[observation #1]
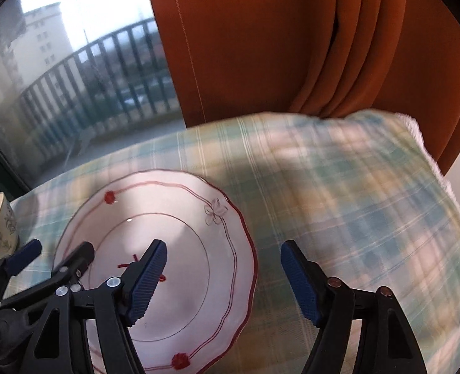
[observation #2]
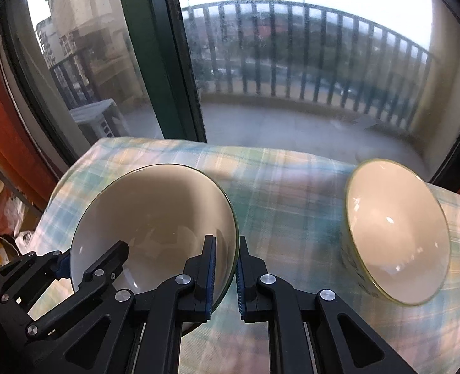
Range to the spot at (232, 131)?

About 48 centimeters from the camera.

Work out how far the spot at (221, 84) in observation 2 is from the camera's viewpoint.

38 centimeters, roughly.

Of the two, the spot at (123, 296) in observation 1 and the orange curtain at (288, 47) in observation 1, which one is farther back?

The orange curtain at (288, 47) in observation 1, by depth.

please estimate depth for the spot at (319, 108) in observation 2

About 35 centimeters.

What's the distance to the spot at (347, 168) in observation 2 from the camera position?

Maybe 21 centimeters.

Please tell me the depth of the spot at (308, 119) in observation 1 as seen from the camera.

Somewhere near 23 centimeters.

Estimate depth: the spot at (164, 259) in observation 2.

Its depth is about 15 centimeters.

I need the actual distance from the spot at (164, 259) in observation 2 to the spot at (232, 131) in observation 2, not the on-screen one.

Best guess: 39 centimeters.

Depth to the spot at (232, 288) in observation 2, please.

15 centimeters.

